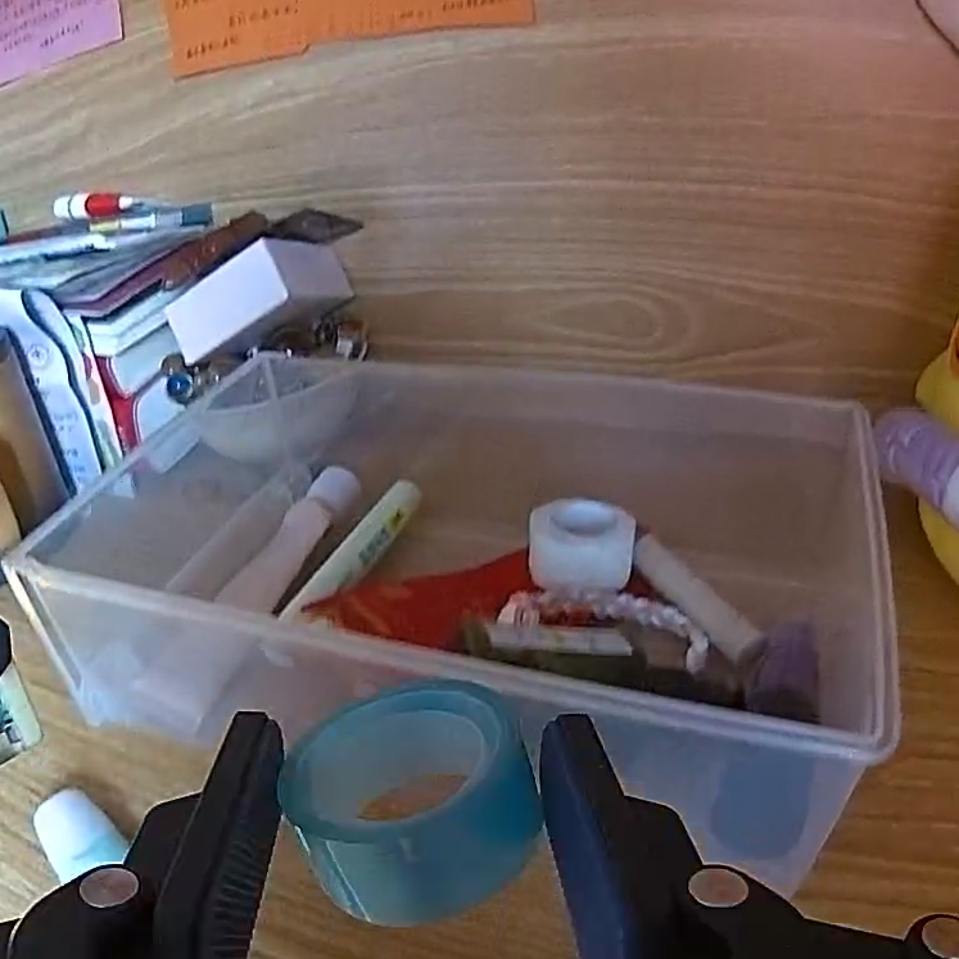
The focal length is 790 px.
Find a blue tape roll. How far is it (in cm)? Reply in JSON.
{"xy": [416, 869], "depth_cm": 10.6}
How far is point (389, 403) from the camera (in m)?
0.336
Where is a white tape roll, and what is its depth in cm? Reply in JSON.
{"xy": [580, 544], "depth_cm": 28.1}
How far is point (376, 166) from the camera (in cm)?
38.4
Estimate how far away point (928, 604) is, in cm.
26.5
